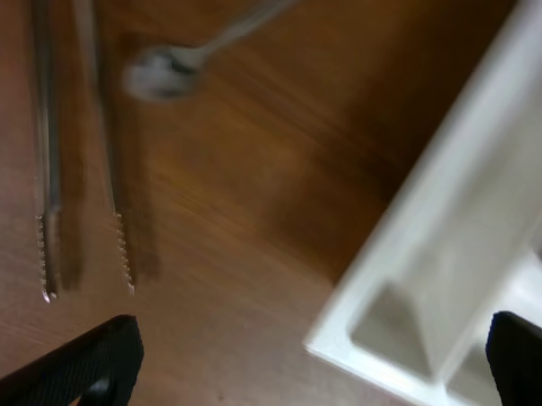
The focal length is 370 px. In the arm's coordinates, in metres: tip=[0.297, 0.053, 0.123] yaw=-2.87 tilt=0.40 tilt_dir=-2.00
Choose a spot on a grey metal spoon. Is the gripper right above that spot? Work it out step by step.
Grey metal spoon: at (164, 72)
Going straight down, the gripper lands at: (256, 226)
Gap right in the image ≈ -0.048 m
Gap up in the image ≈ 0.086 m
Image right, in the arm's axes = (cos(yaw), sin(yaw)) = (cos(-2.87), sin(-2.87)) = (-0.963, -0.268)
Image up, in the arm's axes = (-sin(yaw), cos(yaw)) = (0.268, -0.963)
Move = gap right × image right + gap up × image up = -0.048 × (-0.963, -0.268) + 0.086 × (0.268, -0.963) = (0.069, -0.070) m
New position = tip + move = (0.297, 0.053) + (0.069, -0.070) = (0.366, -0.017) m
Distance to move = √(0.069² + (-0.070)²) = 0.098 m
Lined up (within 0.02 m)? 0.098 ≥ 0.02, so no
